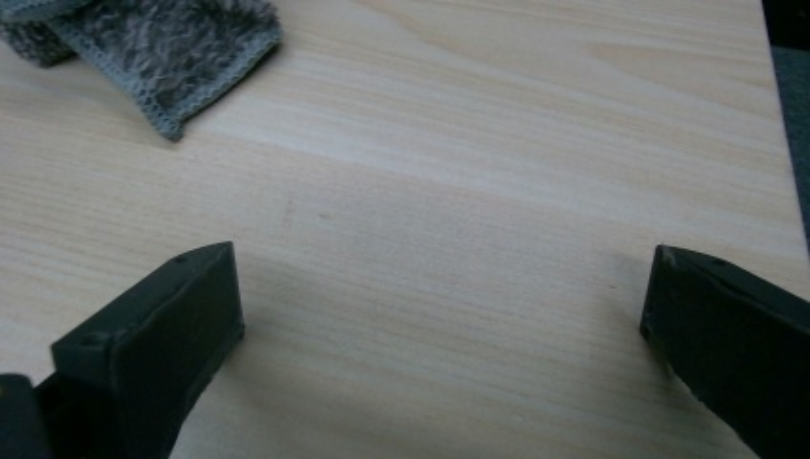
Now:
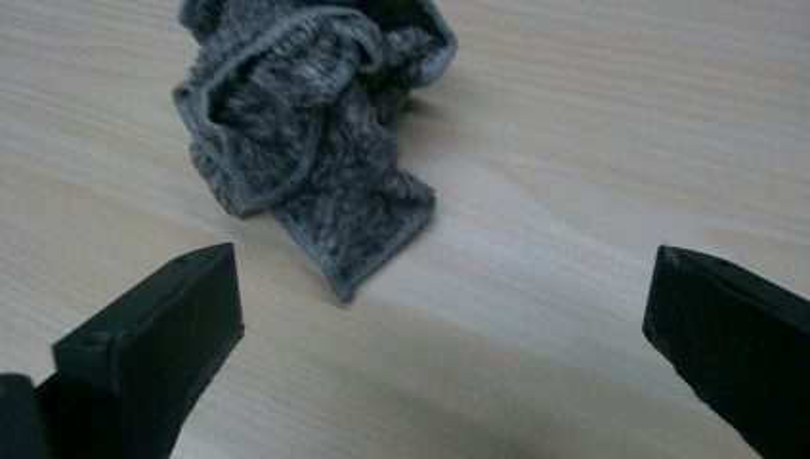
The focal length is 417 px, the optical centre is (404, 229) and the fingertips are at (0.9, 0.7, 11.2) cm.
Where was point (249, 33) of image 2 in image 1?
out of view
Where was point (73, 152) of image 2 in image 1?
out of view
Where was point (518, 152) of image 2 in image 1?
out of view
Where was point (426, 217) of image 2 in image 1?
[271, 42]
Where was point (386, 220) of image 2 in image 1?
[219, 45]
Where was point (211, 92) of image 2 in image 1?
out of view
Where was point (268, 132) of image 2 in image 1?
out of view
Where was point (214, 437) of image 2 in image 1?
out of view
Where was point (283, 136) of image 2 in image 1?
out of view
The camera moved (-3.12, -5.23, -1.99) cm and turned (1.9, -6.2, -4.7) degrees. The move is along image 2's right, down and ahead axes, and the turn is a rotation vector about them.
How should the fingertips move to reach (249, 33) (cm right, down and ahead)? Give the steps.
Match in image 1: out of view, so can't triangulate
Depth ≈ 13.5 cm
Right of the camera = (x - centre x) * depth / focal length = (249 - 404) * 13.5 / 417 = -5.0 cm
Down from the camera = (y - centre y) * depth / focal length = (33 - 229) * 13.5 / 417 = -6.3 cm
Offset = (right, down, depth) - fingertips = (-5.0, -6.3, 13.5) - (0.9, 0.7, 11.2) = (-5.9, -7.0, 2.3) cm
Between the fingers? no
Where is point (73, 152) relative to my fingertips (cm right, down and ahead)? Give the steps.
Match in image 1: out of view, so can't triangulate
Depth ≈ 19.1 cm
Right of the camera ≈ -15.3 cm
Down from the camera ≈ -3.6 cm
Offset = (right, down, depth) - fingertips = (-15.3, -3.6, 19.1) - (0.9, 0.7, 11.2) = (-16.2, -4.3, 7.9) cm
Between the fingers? no
